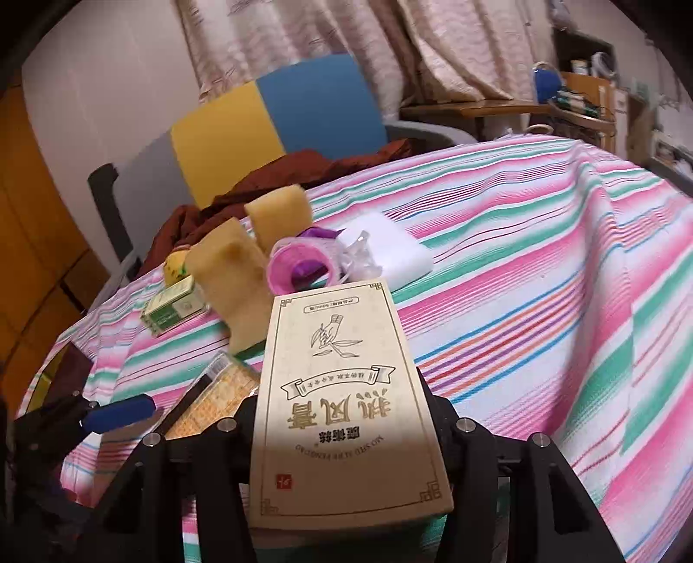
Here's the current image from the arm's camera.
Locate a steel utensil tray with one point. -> I can't answer that: there isn't a steel utensil tray in the photo.
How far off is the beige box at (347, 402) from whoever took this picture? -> 0.073 metres
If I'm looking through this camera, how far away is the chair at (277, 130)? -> 0.755 metres
